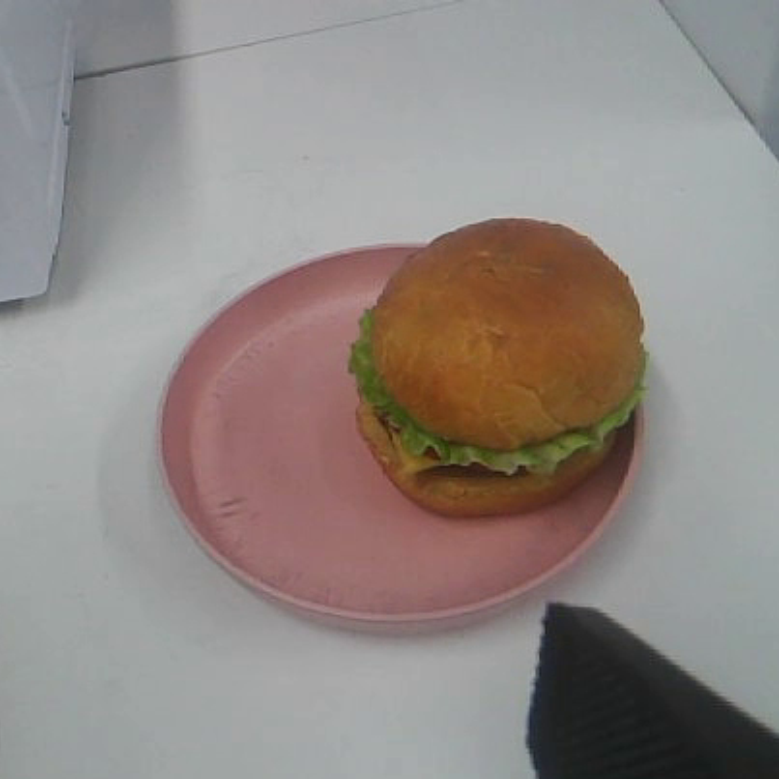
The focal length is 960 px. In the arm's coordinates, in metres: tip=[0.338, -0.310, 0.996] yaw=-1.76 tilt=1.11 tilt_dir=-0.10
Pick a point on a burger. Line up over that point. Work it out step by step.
Burger: at (501, 362)
Spot straight below the gripper: below the image
Offset right in the image ≈ 0.066 m
Offset up in the image ≈ 0.193 m
Image right, in the arm's axes = (cos(yaw), sin(yaw)) = (cos(-1.76), sin(-1.76)) = (-0.188, -0.982)
Image up, in the arm's axes = (-sin(yaw), cos(yaw)) = (0.982, -0.188)
Move = offset right × image right + offset up × image up = 0.066 × (-0.188, -0.982) + 0.193 × (0.982, -0.188) = (0.177, -0.101) m
Target = tip + move = (0.338, -0.310) + (0.177, -0.101) = (0.515, -0.411) m
Distance to move = √(0.177² + (-0.101)²) = 0.204 m
Lined up before the move (within 0.02 m)? 0.204 ≥ 0.02, so no
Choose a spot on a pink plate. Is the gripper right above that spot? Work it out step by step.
Pink plate: at (263, 484)
Spot straight below the gripper: below the image
Offset right in the image ≈ -0.033 m
Offset up in the image ≈ 0.211 m
Image right, in the arm's axes = (cos(yaw), sin(yaw)) = (cos(-1.76), sin(-1.76)) = (-0.188, -0.982)
Image up, in the arm's axes = (-sin(yaw), cos(yaw)) = (0.982, -0.188)
Move = offset right × image right + offset up × image up = -0.033 × (-0.188, -0.982) + 0.211 × (0.982, -0.188) = (0.213, -0.007) m
Target = tip + move = (0.338, -0.310) + (0.213, -0.007) = (0.551, -0.317) m
Distance to move = √(0.213² + (-0.007)²) = 0.213 m
Lined up (within 0.02 m)? 0.213 ≥ 0.02, so no
